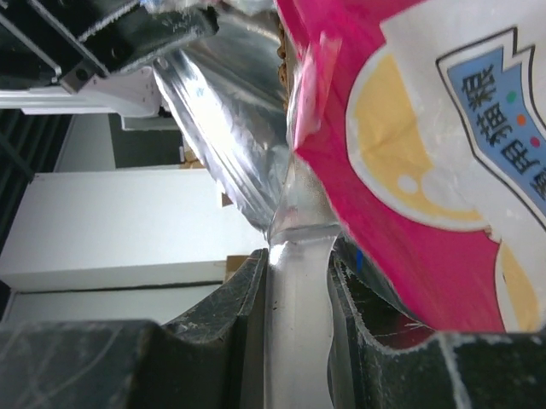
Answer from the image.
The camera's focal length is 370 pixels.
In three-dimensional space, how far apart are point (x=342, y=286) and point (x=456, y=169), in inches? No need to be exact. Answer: 2
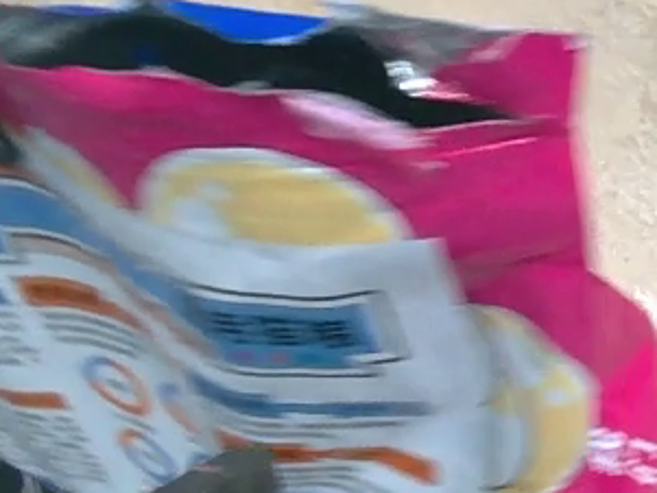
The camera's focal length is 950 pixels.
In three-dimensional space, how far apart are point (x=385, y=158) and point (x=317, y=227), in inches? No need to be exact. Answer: 1
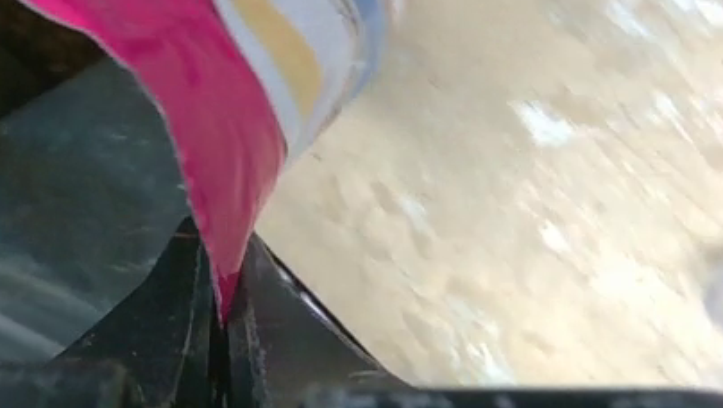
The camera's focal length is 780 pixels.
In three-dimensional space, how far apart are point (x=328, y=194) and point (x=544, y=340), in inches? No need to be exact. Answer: 4
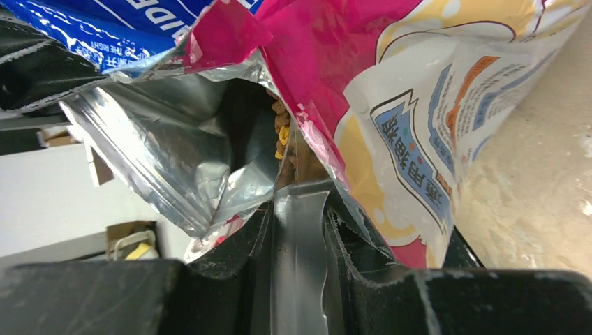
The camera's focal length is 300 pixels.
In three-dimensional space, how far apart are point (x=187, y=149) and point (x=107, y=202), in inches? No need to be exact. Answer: 111
